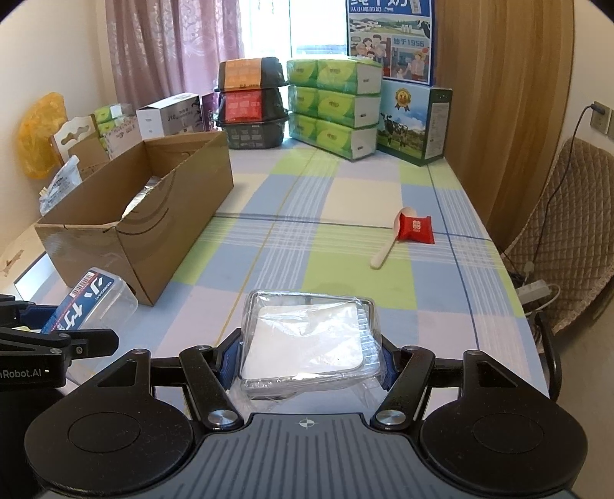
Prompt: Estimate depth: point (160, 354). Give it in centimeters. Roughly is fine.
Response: 29 cm

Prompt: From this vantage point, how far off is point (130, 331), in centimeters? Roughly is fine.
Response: 31 cm

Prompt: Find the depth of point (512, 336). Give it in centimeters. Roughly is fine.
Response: 28 cm

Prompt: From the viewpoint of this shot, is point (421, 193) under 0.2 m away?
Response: no

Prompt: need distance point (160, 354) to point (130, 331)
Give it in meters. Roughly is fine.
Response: 0.06 m

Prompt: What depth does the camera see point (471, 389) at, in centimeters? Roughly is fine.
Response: 6 cm

